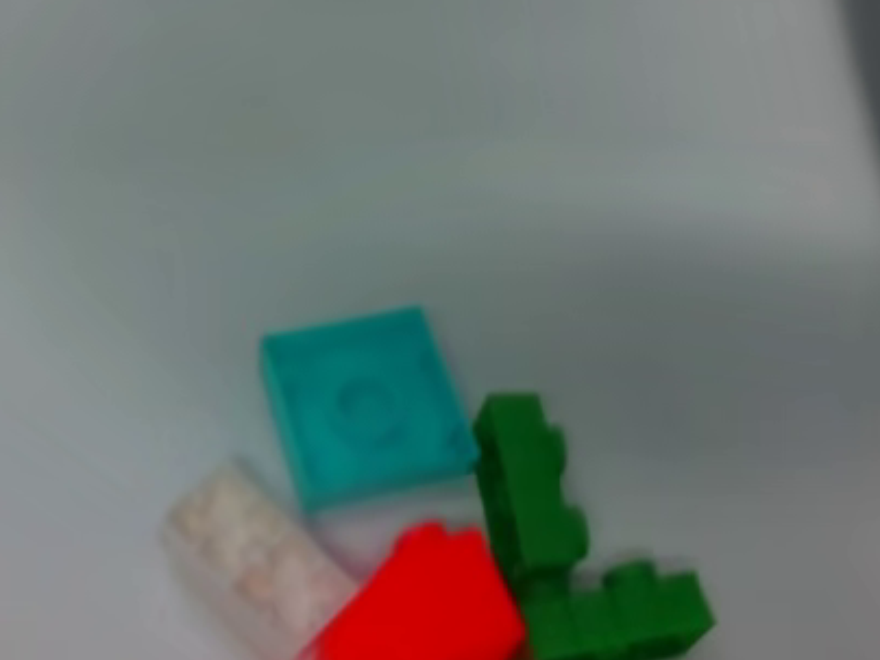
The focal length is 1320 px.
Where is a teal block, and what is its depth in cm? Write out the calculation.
Location: (367, 401)
Endpoints: (276, 427), (454, 384)
Apparent size = sqrt((454 - 276)**2 + (427 - 384)**2) = 183 px
True size ~ 3.3 cm
Depth = focal length * true size / apparent size = 1320 * 3.3 / 183 = 23.8 cm
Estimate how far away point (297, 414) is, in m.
0.23
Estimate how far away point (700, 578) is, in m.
0.23
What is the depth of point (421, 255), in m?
0.26
